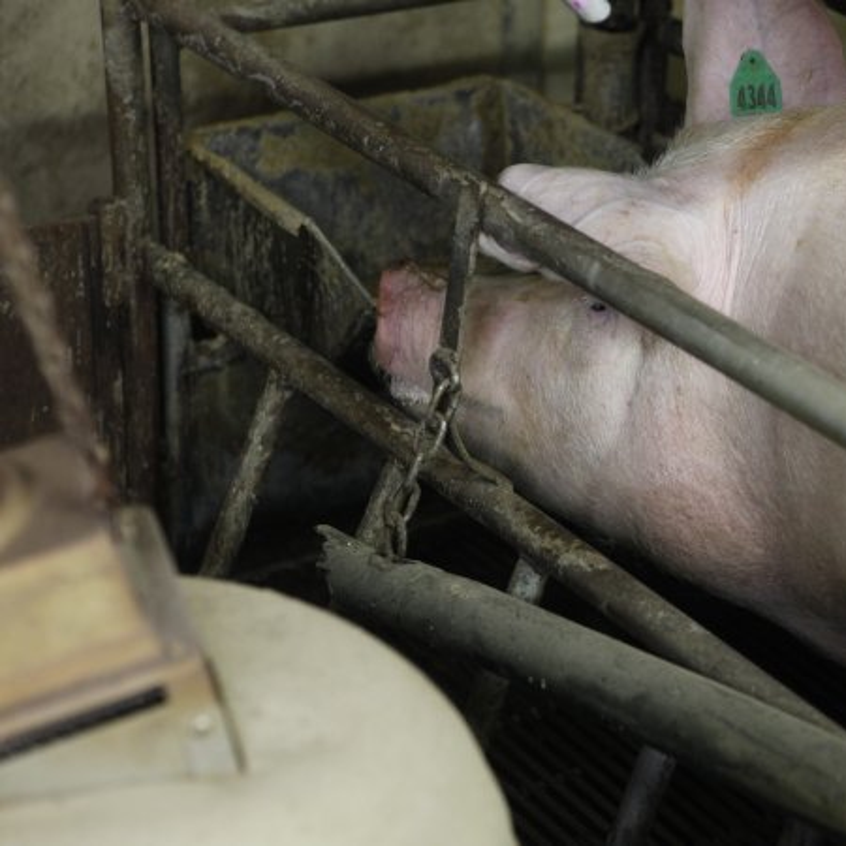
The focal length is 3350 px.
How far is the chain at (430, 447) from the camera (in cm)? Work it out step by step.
Endpoints: (454, 350), (388, 555)
Physical size ≈ 14.7 cm
Size in pixels = √((454 − 388)² + (555 − 350)²) = 215 px
Distance = focal length × physical size / size in pixels = 3350 × 14.7 / 215 = 229.0 cm
